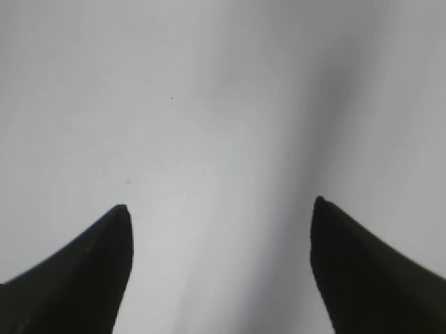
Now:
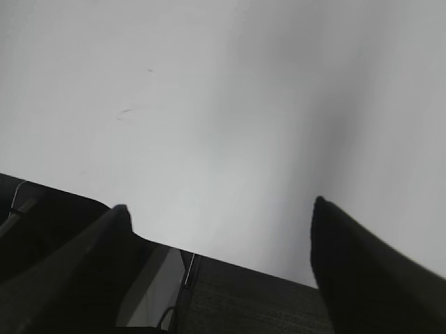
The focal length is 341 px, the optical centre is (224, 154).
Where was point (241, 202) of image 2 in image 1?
[220, 309]
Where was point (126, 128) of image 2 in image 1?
hidden
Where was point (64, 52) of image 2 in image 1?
[39, 163]
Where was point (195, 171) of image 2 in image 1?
[174, 279]
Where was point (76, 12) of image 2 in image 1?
[50, 124]
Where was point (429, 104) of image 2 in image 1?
[410, 220]
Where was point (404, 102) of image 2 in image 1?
[385, 217]
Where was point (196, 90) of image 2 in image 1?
[175, 201]
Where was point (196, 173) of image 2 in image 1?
[176, 281]
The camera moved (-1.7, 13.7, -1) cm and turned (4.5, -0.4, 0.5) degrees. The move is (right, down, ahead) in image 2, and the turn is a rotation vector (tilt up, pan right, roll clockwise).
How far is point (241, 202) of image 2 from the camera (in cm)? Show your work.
In image 1: (220, 309)
Lens distortion: small
Without the rotation = (220, 309) rotated by (-4.5, 0.4, -0.5) degrees = (224, 343)
Shift in y = 343 − 202 = 141 px
Pixels from centre = 343 − 154 = 189 px
Depth = (focal length × move down − pixels from centre × move ahead) / shift = (341 × 13.7 − 189 × (-1)) / 141 = (4671.7 − (-189)) / 141 = 4860.7 / 141 = 34.5 cm
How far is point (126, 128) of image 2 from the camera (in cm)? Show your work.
In image 1: hidden, so can't triangulate
Depth by eye ≈ 34.6 cm
